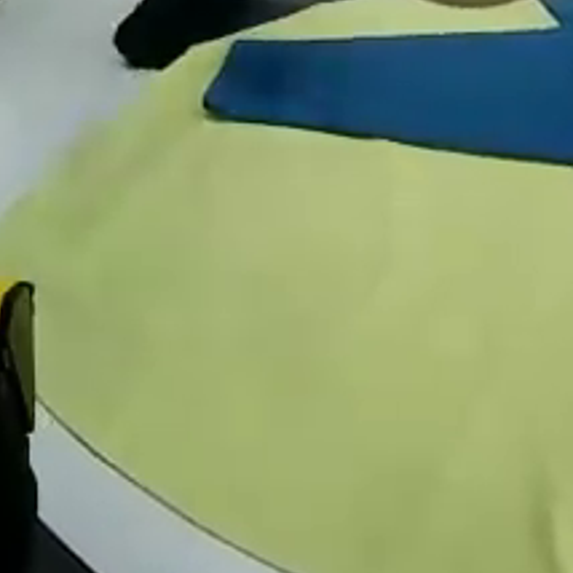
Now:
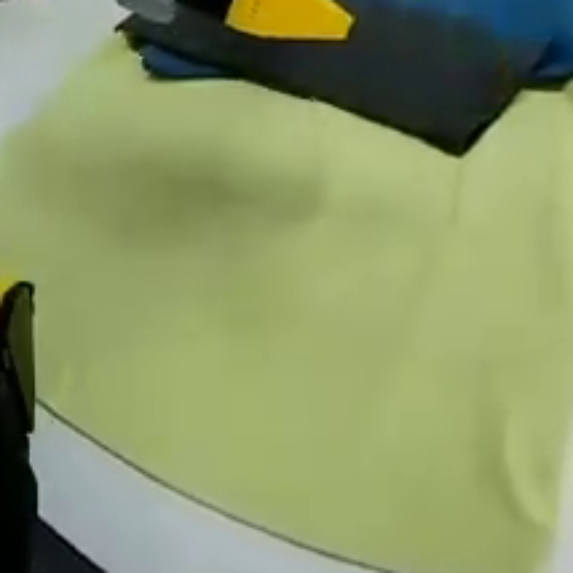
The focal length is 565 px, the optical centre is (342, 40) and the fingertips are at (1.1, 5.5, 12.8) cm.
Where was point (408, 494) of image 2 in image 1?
[454, 555]
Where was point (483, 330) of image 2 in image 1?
[536, 404]
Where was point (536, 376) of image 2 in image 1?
out of view
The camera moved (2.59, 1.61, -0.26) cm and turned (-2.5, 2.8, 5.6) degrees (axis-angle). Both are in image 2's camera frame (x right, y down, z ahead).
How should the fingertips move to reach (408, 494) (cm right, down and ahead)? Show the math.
Match in image 1: (454, 555)
Lens distortion: too large to triangulate
Depth ≈ 14.1 cm
Right of the camera ≈ 2.1 cm
Down from the camera ≈ 14.9 cm
From the fingertips = (right, down, depth) - fingertips = (2.1, 14.9, 14.1) - (1.1, 5.5, 12.8) = (1.0, 9.4, 1.3) cm
Between the fingers? no
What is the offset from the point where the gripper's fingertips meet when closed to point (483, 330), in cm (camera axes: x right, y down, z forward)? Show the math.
Match in image 1: (536, 404)
Lens distortion: too large to triangulate
Depth ≈ 18.7 cm
Right of the camera ≈ 5.2 cm
Down from the camera ≈ 10.9 cm
From the fingertips = (right, down, depth) - fingertips = (5.2, 10.9, 18.7) - (1.1, 5.5, 12.8) = (4.1, 5.4, 5.9) cm
Between the fingers? no
